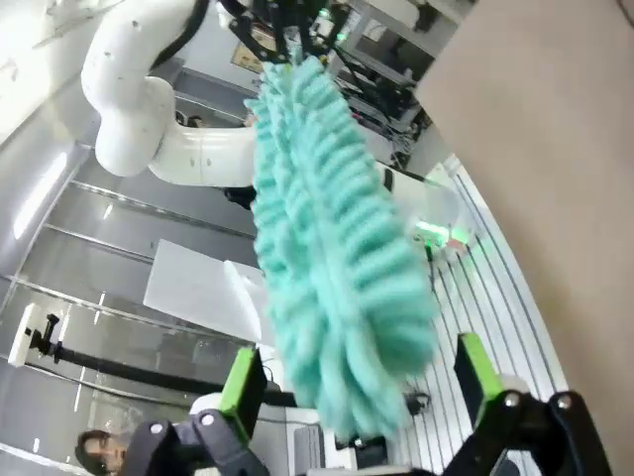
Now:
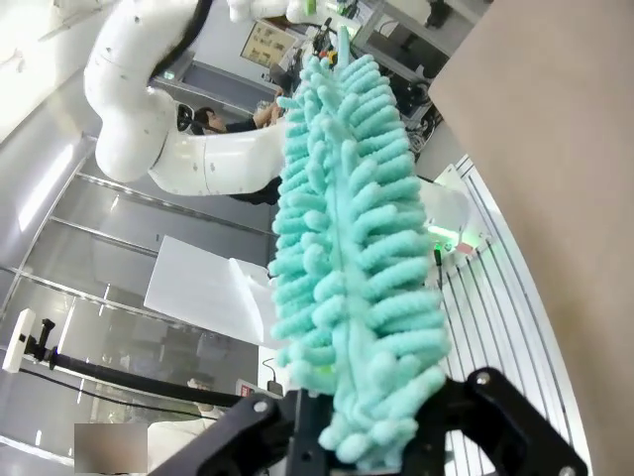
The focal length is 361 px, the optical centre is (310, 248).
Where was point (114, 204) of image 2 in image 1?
[108, 212]
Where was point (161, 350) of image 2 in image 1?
[157, 358]
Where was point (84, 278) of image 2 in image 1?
[80, 285]
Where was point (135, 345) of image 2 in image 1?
[131, 352]
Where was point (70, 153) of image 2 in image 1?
[64, 160]
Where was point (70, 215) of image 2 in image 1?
[65, 223]
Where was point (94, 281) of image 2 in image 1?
[89, 288]
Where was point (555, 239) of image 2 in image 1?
[539, 229]
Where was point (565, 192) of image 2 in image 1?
[547, 184]
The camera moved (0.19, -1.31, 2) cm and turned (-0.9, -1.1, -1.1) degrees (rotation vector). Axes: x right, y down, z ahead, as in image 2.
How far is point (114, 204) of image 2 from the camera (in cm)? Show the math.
Match in image 1: (108, 212)
Lens distortion: too large to triangulate
Estimated depth ≈ 260.4 cm
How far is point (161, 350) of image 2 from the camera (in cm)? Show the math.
Match in image 1: (157, 358)
Lens distortion: too large to triangulate
Estimated depth ≈ 227.6 cm
